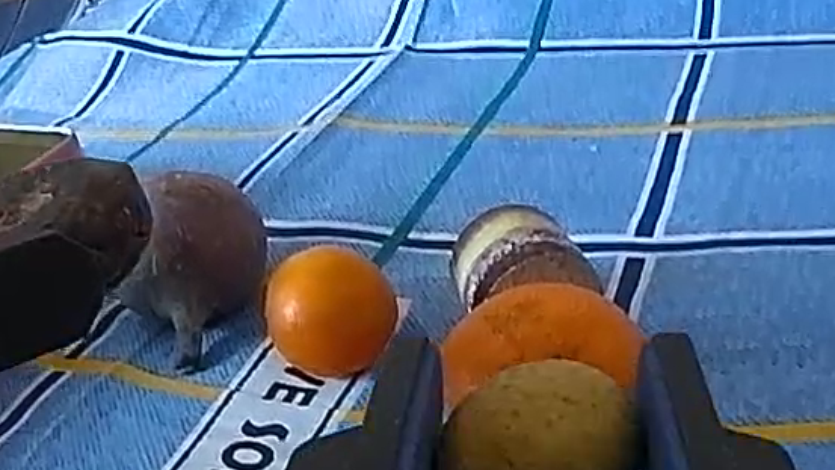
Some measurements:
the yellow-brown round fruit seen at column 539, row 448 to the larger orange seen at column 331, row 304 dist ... 0.131 m.
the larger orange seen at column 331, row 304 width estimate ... 0.035 m.
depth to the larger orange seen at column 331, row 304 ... 0.224 m.
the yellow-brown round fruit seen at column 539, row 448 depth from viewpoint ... 0.104 m.
